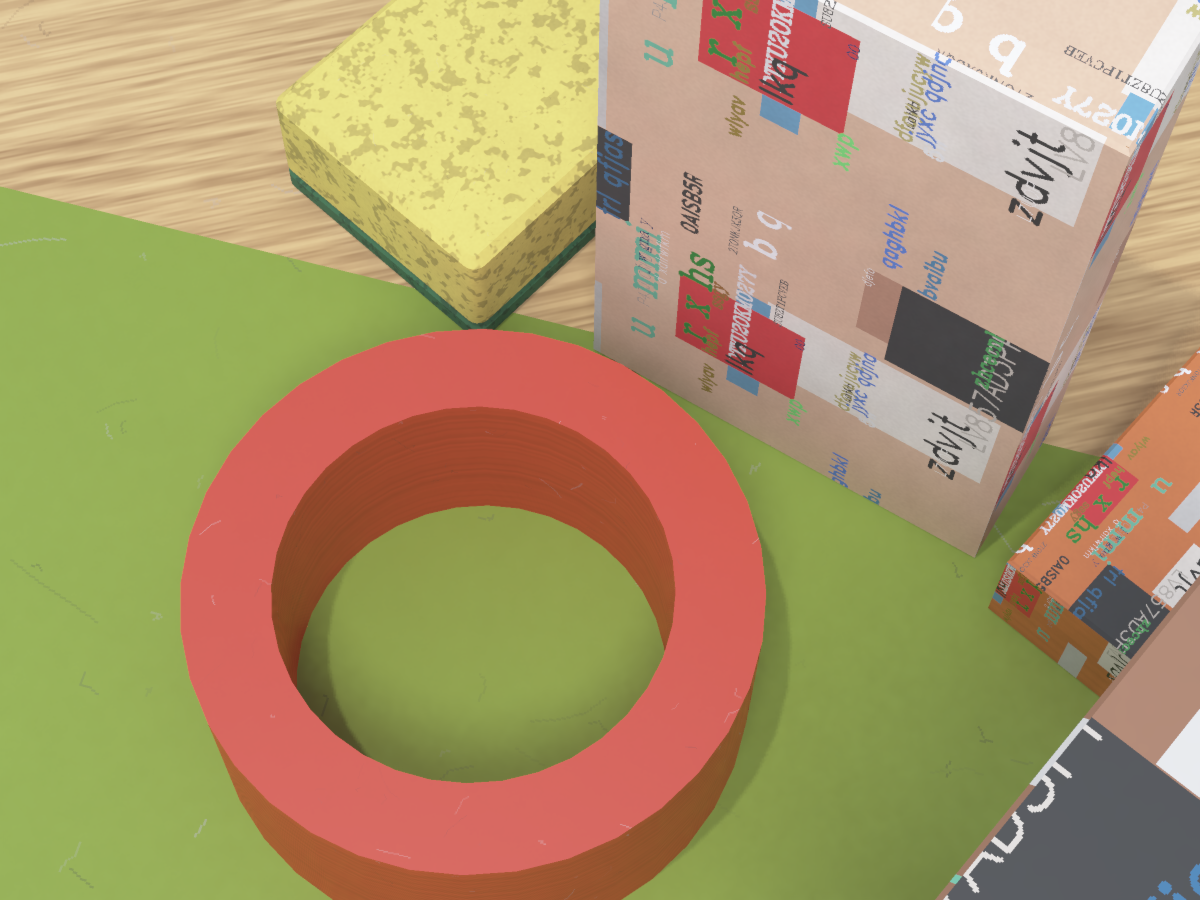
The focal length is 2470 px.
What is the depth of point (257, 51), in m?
0.572
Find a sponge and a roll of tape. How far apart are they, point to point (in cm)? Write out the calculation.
Sponge: at (457, 145), depth ≈ 52.2 cm
Roll of tape: at (436, 456), depth ≈ 49.9 cm
Gap across the image ≈ 6.6 cm
Depth gap = 52.2 − 49.9 = 2.3 cm
Distance = √(gap across the image² + depth gap²) = √(6.6² + 2.3²) = 7.0 cm
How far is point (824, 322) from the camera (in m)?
0.471
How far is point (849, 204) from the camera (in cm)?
43.1
